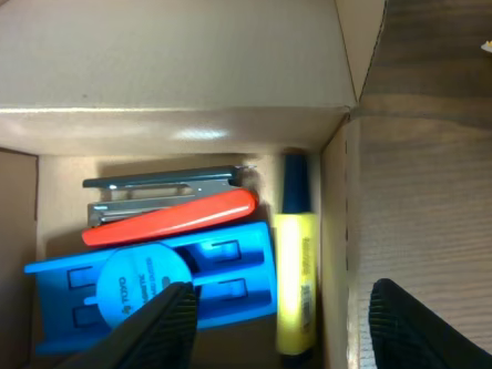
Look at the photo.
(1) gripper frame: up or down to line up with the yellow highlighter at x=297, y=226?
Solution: down
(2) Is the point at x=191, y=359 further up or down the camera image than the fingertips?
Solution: down
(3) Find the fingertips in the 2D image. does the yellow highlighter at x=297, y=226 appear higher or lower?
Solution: higher
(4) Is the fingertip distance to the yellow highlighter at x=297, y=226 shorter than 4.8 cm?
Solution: nope
